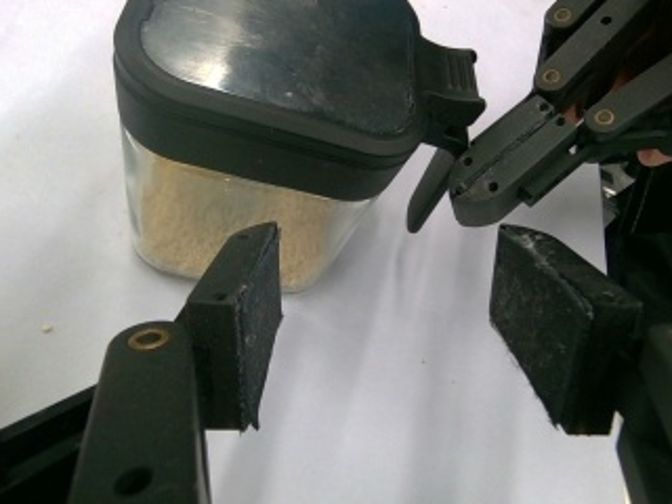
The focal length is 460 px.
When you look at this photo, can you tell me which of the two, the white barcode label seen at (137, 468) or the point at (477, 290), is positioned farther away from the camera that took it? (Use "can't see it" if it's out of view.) can't see it
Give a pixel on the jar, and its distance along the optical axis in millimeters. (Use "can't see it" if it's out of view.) (255, 135), 101 mm
